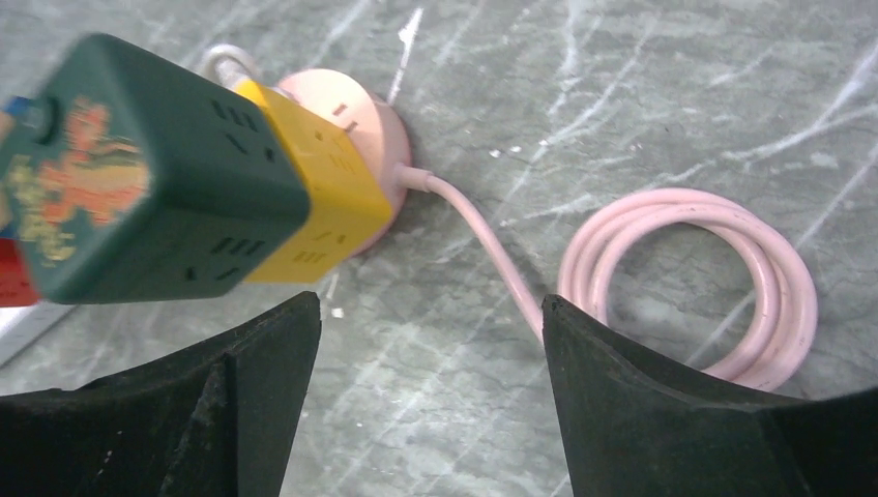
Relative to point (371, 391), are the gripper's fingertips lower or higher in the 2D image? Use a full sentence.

In the 2D image, the gripper's fingertips appear higher than point (371, 391).

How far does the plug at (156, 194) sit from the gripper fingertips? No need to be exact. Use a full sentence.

The plug at (156, 194) sits 3 inches from the gripper's fingertips.

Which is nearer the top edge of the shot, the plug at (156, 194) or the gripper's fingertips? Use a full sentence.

The plug at (156, 194) is nearer the top of the shot than the gripper's fingertips.

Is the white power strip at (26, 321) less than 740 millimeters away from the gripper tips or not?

yes

